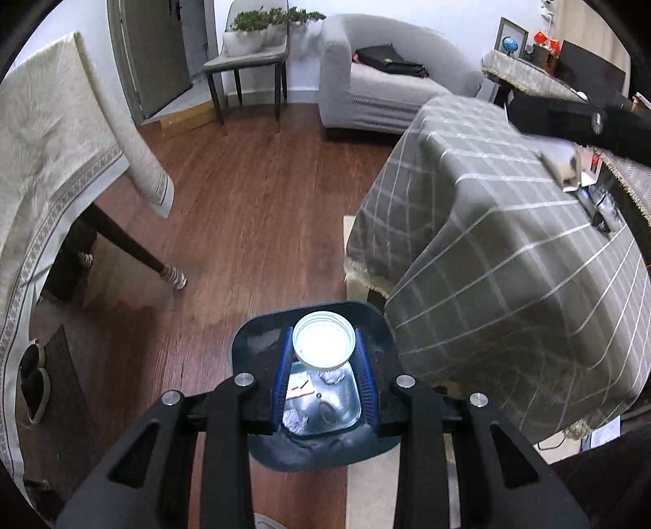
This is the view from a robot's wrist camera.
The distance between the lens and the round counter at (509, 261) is 13cm.
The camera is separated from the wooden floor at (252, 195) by 89cm.
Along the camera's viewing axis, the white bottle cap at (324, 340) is 12cm out.
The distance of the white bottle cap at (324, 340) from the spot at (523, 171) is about 25cm.
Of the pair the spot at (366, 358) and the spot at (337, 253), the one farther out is the spot at (337, 253).
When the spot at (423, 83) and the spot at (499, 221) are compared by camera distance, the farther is the spot at (423, 83).
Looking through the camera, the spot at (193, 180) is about 94cm away.
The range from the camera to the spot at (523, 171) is 18cm.
